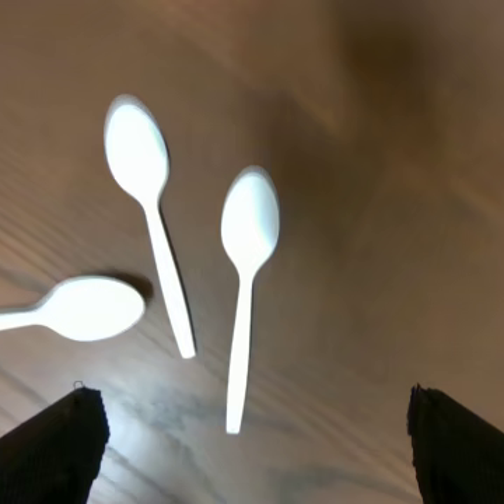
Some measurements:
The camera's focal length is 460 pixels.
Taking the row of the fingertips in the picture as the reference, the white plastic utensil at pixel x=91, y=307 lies above it.
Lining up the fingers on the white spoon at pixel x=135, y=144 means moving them 8 cm to the left and 1 cm up.
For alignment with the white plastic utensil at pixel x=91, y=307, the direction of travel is left.
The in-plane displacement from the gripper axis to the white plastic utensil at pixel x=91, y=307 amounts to 10 cm to the left and 8 cm down.
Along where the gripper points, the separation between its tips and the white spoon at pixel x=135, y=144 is 22 cm.
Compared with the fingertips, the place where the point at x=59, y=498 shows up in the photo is lower.
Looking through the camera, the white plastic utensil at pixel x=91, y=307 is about 28 cm away.
